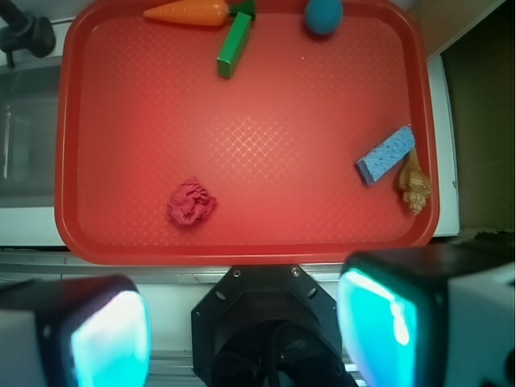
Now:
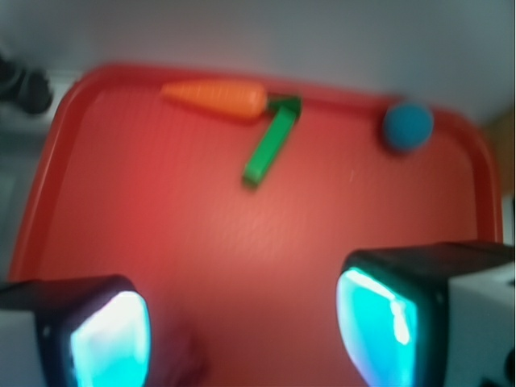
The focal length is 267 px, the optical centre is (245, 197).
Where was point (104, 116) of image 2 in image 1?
[103, 42]
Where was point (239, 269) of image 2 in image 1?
[225, 137]
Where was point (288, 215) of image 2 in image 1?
[256, 94]
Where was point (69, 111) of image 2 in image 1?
[75, 42]
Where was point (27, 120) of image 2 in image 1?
[40, 58]
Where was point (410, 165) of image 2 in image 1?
[349, 45]
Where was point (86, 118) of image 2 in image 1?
[89, 46]
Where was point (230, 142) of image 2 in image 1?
[205, 45]
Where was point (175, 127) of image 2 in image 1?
[159, 41]
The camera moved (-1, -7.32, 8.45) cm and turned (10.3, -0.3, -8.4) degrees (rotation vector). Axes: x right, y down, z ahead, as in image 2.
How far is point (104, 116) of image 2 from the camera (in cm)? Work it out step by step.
Same point in image 1: (103, 42)
Lens distortion: too large to triangulate
Depth by eye ≈ 24.1 cm
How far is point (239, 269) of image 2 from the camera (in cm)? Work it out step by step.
Same point in image 1: (225, 137)
Lens distortion: small
With the camera's turn undone = (225, 137) rotated by (-10.3, 0.3, 8.4) degrees = (232, 184)
Disparity in y = 184 - 269 = -85 px
Pixels from centre = 184 - 197 = -13 px
Depth = (focal length × move down - pixels from centre × move ahead) / disparity = (267 × (-7.32) - (-13) × 8.45) / (-85) = (-1954.44 - (-109.85)) / (-85) = -1844.59 / (-85) = 21.7 cm
